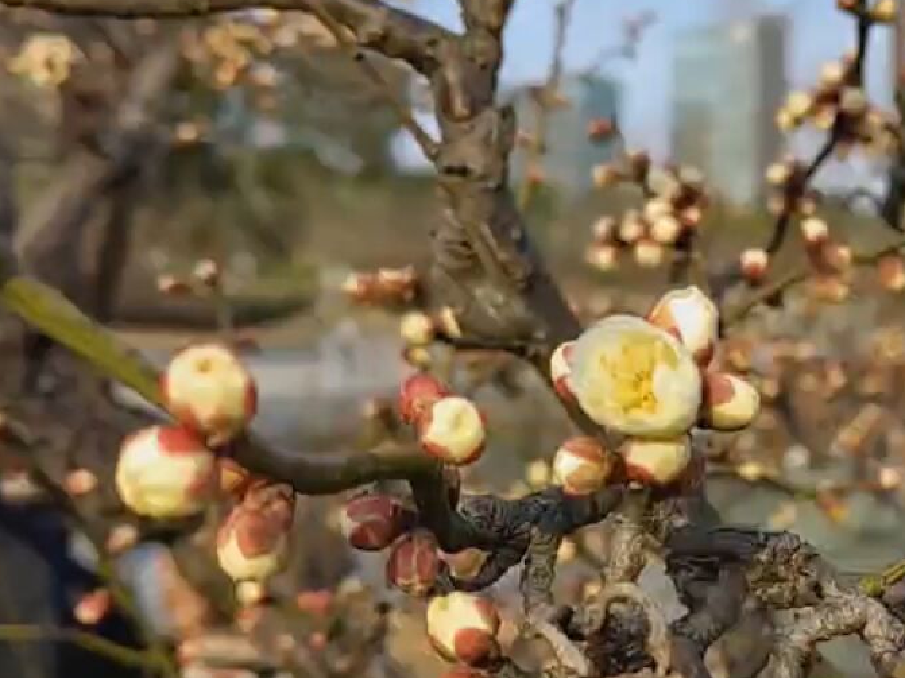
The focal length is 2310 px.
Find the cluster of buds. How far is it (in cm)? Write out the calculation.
Pixel: (648, 392)
Edge pixels: (559, 484), (718, 310)
Size in the image = sqrt((718 - 559)^2 + (484 - 310)^2) = 236 px
Actual size ≈ 3.0 cm
Depth = focal length * actual size / size in the image = 2310 * 3.0 / 236 = 29.4 cm
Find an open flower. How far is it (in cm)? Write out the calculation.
Pixel: (635, 378)
Edge pixels: (576, 340), (693, 419)
Size in the image = sqrt((693 - 576)^2 + (419 - 340)^2) = 141 px
Actual size ≈ 1.8 cm
Depth = focal length * actual size / size in the image = 2310 * 1.8 / 141 = 29.5 cm
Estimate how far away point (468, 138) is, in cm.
37.9
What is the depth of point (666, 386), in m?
0.292
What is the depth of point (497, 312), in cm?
40.1
